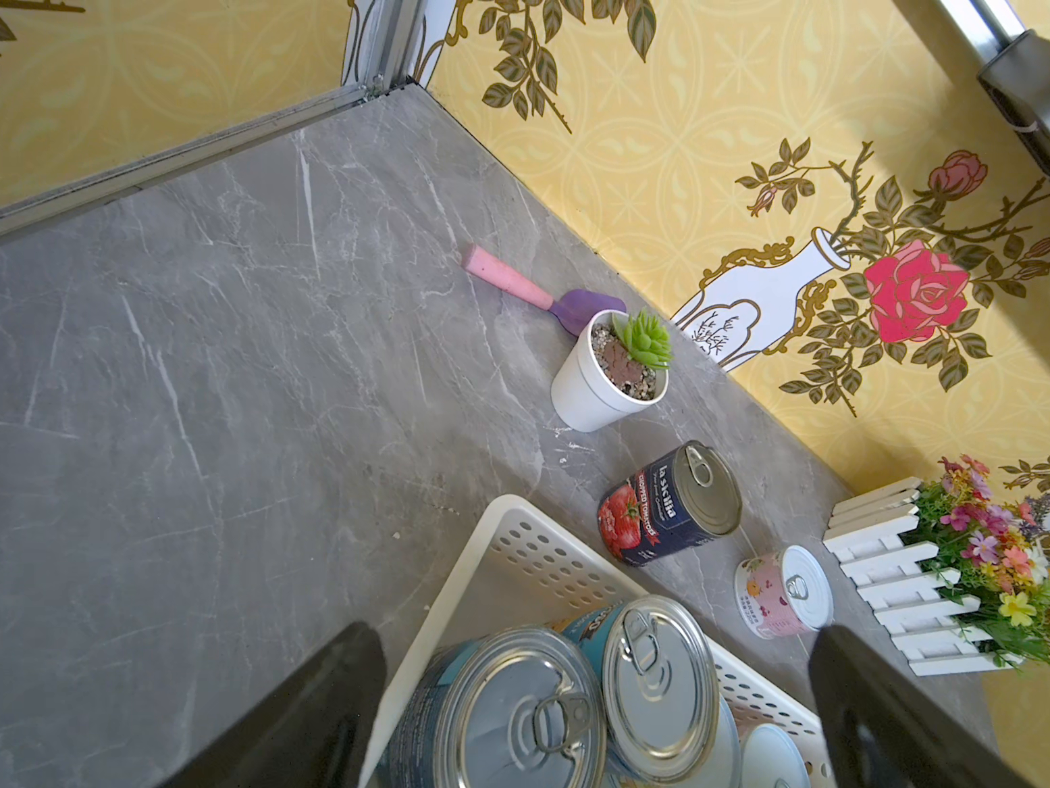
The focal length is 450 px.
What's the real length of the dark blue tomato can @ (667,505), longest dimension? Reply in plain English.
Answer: It measures roughly 12.4 cm.
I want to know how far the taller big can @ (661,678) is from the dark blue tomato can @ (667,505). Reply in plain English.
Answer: My estimate is 11.7 cm.
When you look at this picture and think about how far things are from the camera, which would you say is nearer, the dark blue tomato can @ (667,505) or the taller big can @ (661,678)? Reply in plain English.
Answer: I'd say the taller big can.
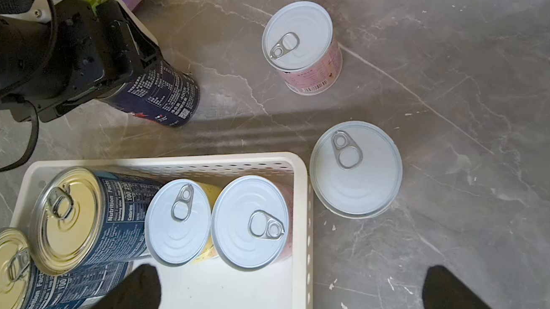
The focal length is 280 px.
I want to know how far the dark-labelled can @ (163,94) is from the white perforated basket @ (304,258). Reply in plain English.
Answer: My estimate is 22.0 cm.
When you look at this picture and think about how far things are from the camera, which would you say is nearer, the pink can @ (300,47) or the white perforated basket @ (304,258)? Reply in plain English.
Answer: I'd say the white perforated basket.
